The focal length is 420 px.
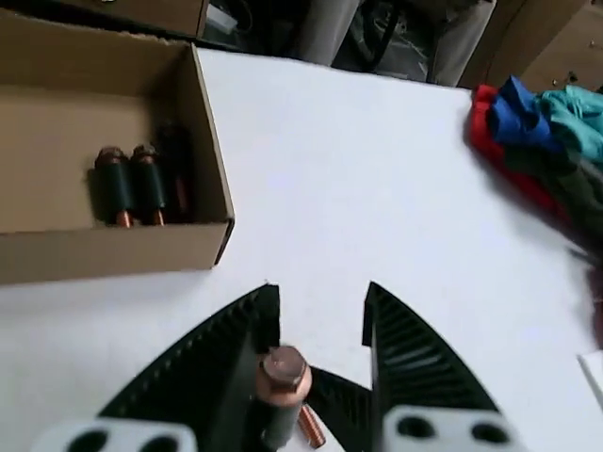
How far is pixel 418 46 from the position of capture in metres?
2.258

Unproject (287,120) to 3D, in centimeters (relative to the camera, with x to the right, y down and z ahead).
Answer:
(-1.3, -9.5, 38.4)

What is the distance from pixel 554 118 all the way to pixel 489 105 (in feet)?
0.277

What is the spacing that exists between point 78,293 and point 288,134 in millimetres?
213

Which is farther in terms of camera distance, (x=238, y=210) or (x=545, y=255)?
(x=545, y=255)

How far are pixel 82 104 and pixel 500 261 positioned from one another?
1.195ft

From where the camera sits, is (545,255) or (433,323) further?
(545,255)

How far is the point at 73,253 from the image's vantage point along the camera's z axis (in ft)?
0.715

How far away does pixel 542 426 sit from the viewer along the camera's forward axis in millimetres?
297

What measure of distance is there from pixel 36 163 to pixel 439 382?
10.98 inches

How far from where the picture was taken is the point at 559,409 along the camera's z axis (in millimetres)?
310

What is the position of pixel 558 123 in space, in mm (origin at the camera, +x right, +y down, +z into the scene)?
(249, -98, 415)

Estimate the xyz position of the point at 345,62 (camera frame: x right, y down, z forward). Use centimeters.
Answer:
(19.6, -73.2, 192.2)

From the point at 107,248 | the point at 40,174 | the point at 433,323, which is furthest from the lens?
the point at 433,323

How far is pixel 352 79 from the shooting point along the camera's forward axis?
0.456m

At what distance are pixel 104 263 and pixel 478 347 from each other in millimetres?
263

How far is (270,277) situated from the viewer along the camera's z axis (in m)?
0.288

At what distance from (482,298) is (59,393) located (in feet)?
0.986

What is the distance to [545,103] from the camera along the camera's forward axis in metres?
0.453

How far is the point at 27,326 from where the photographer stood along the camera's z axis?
0.724ft

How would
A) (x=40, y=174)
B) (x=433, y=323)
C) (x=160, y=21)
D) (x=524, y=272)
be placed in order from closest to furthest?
1. (x=40, y=174)
2. (x=433, y=323)
3. (x=524, y=272)
4. (x=160, y=21)

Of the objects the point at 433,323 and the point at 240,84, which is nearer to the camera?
the point at 433,323

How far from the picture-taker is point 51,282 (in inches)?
9.31
